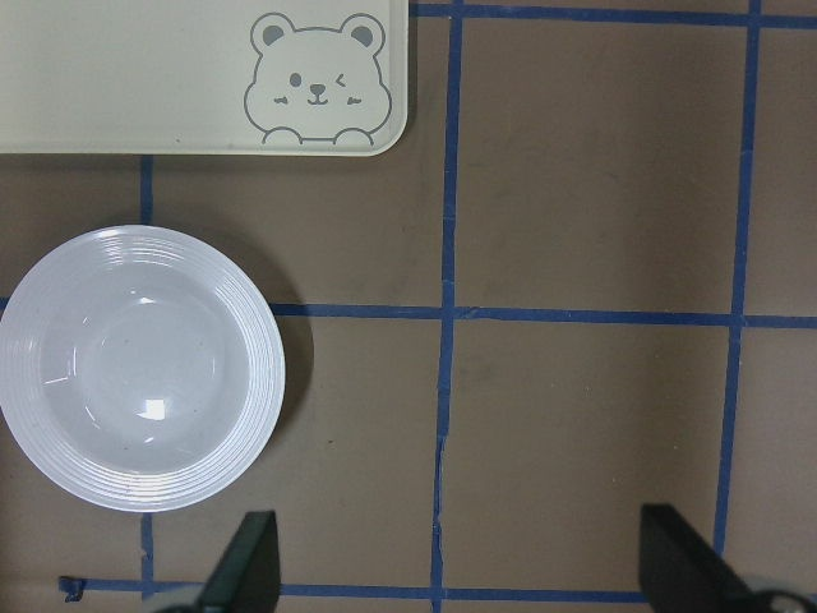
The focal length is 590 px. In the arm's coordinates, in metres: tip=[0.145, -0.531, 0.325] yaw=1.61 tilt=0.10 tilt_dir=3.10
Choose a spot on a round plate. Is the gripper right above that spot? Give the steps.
Round plate: at (143, 351)
Spot straight below the gripper: (424, 370)
Gap right in the picture: about -0.229 m
Gap up in the picture: about 0.021 m
Picture right, in the arm's axes = (cos(yaw), sin(yaw)) = (cos(1.61), sin(1.61)) = (-0.039, 0.999)
Picture up, in the arm's axes = (-sin(yaw), cos(yaw)) = (-0.999, -0.039)
Move = gap right * picture right + gap up * picture up = -0.229 * (-0.039, 0.999) + 0.021 * (-0.999, -0.039) = (-0.012, -0.230) m
Goal = tip + move = (0.145, -0.531) + (-0.012, -0.230) = (0.133, -0.761) m
Distance to move = sqrt((-0.012)^2 + (-0.230)^2) = 0.230 m
Lined up (within 0.02 m)? 0.230 >= 0.02, so no
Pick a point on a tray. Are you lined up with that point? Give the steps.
Tray: at (262, 77)
Spot straight below the gripper: (424, 370)
Gap right in the picture: about -0.125 m
Gap up in the picture: about 0.237 m
Picture right, in the arm's axes = (cos(yaw), sin(yaw)) = (cos(1.61), sin(1.61)) = (-0.039, 0.999)
Picture up, in the arm's axes = (-sin(yaw), cos(yaw)) = (-0.999, -0.039)
Move = gap right * picture right + gap up * picture up = -0.125 * (-0.039, 0.999) + 0.237 * (-0.999, -0.039) = (-0.232, -0.134) m
Goal = tip + move = (0.145, -0.531) + (-0.232, -0.134) = (-0.087, -0.665) m
Distance to move = sqrt((-0.232)^2 + (-0.134)^2) = 0.268 m
Lined up (within 0.02 m)? 0.268 >= 0.02, so no
